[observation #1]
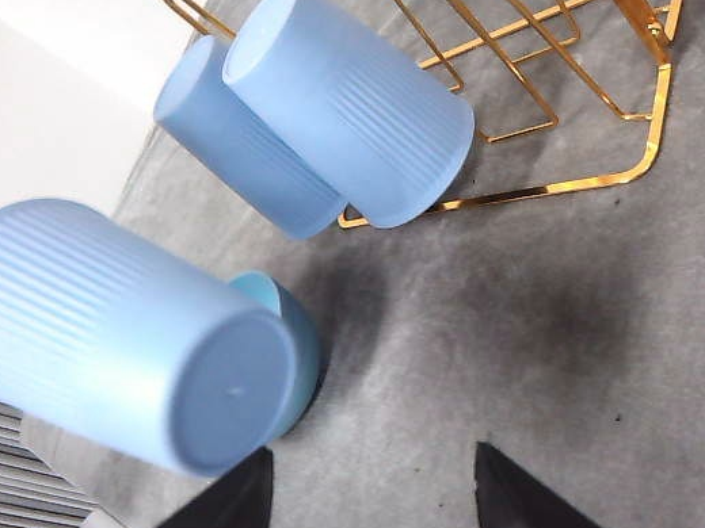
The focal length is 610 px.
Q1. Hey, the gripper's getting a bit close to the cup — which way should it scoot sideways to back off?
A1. right

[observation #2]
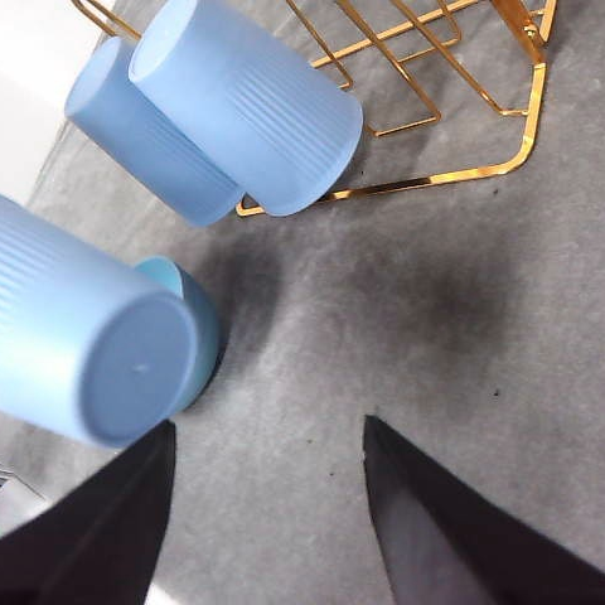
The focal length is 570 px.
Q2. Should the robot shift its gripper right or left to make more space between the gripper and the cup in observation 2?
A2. right

